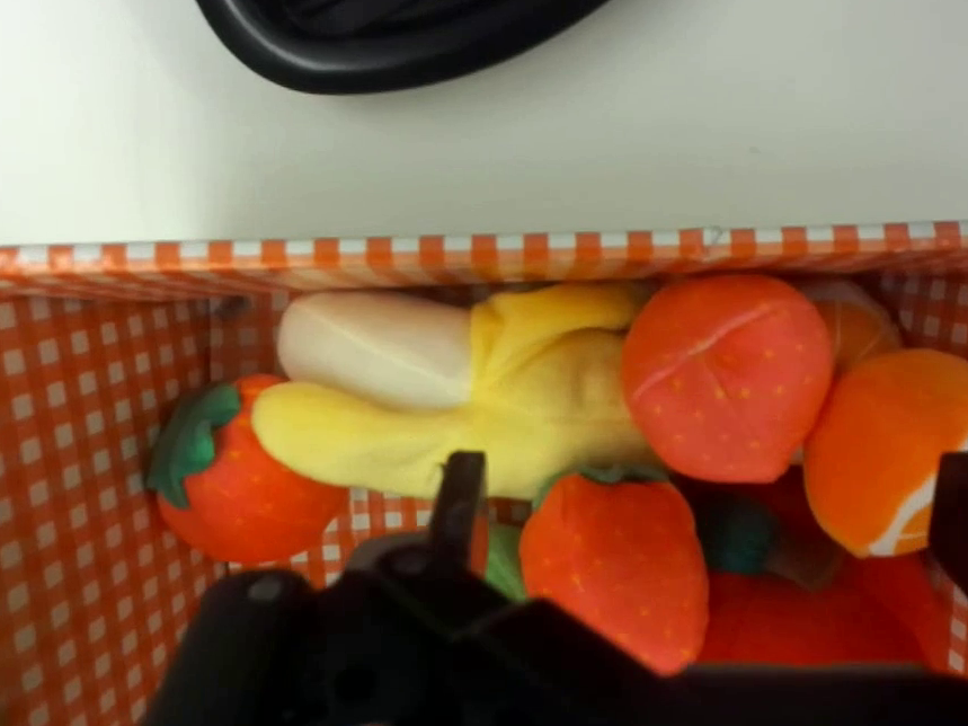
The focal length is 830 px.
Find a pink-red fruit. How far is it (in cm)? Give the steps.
Position in the image: (728, 378)
Endpoints: (621, 378), (832, 378)
Size in pixels = 832 - 621 = 211 px
True size ~ 5.0 cm
Depth = focal length * true size / size in pixels = 830 * 5.0 / 211 = 19.7 cm
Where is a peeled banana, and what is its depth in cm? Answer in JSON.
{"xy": [409, 430], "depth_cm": 21.4}
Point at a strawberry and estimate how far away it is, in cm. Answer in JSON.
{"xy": [616, 570], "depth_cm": 20.0}
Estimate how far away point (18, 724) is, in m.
0.187
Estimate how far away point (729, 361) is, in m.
0.189
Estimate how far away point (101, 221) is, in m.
0.265
